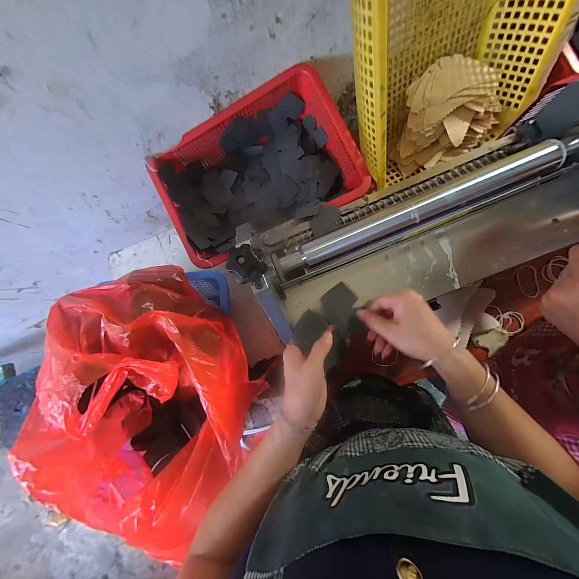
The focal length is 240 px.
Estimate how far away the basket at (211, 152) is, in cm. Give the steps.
Edges: (165, 210), (344, 121)
Real size ~ 42.9 cm
Size in the image = sqrt((344 - 165)**2 + (210 - 121)**2) = 200 px
Distance = focal length * real size / size in the image = 240 * 42.9 / 200 = 51.5 cm
